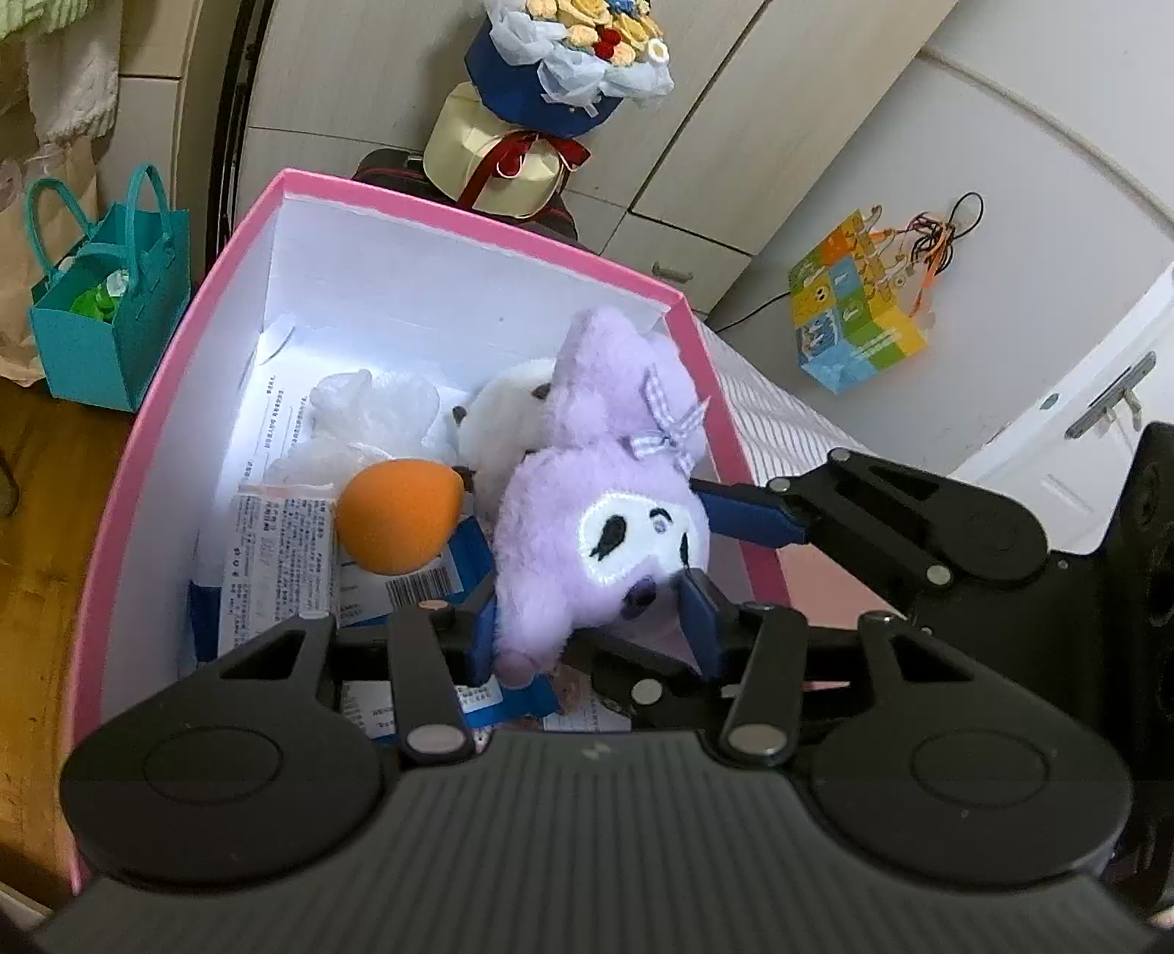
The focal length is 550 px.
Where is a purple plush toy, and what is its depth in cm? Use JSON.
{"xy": [601, 518], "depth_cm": 14.2}
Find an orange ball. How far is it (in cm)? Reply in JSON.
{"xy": [397, 514], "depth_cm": 17.5}
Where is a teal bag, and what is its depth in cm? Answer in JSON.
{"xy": [156, 293], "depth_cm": 61.4}
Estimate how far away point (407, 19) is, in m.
0.571
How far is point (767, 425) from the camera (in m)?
0.454
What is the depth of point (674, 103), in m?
0.802
